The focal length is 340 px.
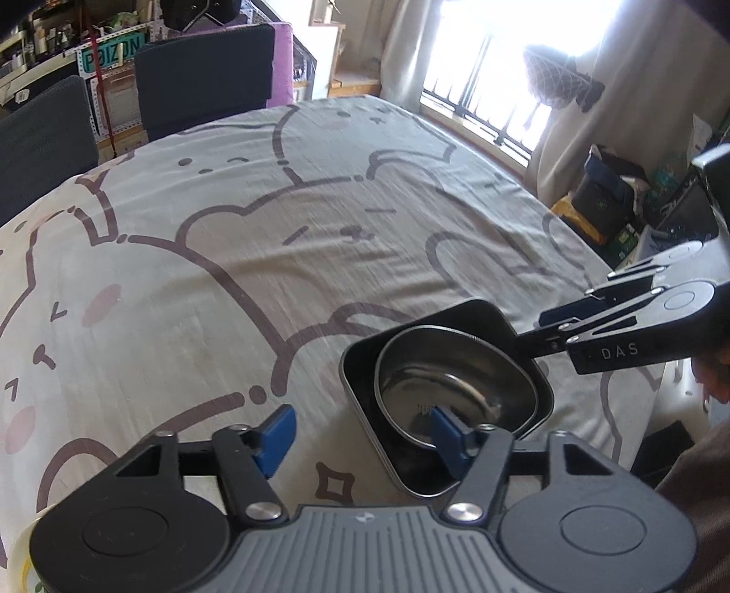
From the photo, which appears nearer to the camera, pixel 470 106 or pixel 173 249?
pixel 173 249

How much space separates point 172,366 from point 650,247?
1.576 meters

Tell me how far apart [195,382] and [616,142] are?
228.6 cm

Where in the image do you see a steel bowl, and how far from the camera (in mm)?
[450, 388], 216 mm

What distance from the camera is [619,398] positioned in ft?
0.953

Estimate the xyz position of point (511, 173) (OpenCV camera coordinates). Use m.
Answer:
(1.061, -1.149, 2.090)

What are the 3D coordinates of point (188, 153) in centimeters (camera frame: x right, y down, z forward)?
(-23.9, -24.5, 37.2)

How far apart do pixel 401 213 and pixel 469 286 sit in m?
0.115

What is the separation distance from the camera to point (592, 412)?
0.906ft

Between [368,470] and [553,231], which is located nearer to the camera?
[368,470]

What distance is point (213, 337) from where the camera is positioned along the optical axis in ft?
0.818

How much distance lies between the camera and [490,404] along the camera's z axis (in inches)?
8.31

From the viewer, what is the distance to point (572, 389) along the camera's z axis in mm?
286

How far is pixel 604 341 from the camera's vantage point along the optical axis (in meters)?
0.138

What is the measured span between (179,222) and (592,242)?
1836 mm

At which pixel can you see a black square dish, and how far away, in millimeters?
[365,392], 192 millimeters

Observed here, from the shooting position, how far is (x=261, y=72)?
2.347 feet

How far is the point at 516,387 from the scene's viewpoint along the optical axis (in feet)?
0.673
